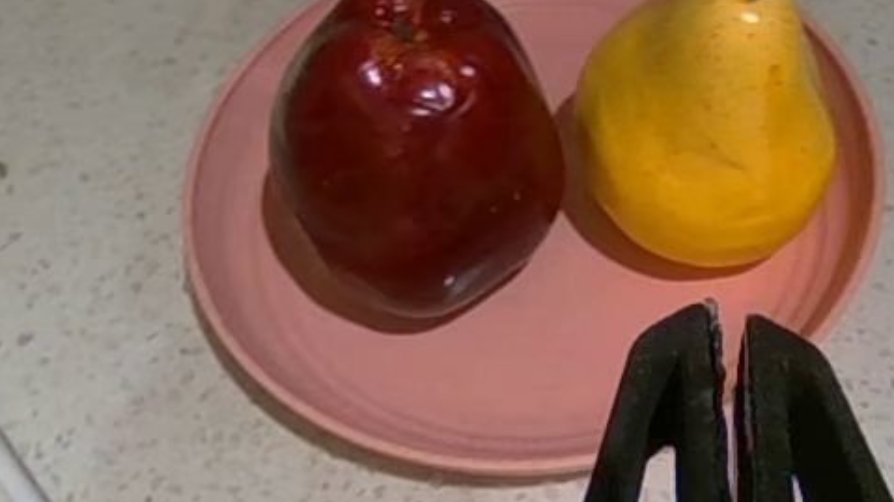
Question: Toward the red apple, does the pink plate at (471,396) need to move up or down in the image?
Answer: Up

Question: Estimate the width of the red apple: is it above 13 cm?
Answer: No

